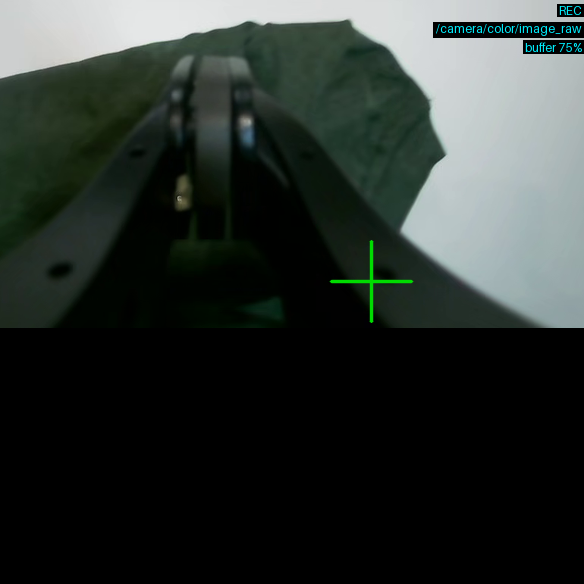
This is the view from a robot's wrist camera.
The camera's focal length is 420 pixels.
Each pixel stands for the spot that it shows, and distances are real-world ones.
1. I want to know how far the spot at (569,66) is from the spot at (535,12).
0.034 meters.
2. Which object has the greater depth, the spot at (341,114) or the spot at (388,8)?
The spot at (388,8).
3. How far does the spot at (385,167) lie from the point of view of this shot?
0.187 meters.
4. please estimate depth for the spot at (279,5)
0.191 meters.
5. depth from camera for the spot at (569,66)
0.246 meters.
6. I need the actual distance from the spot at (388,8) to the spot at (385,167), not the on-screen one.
0.082 meters.
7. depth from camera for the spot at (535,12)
0.240 meters.
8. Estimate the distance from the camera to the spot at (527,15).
0.238 meters.
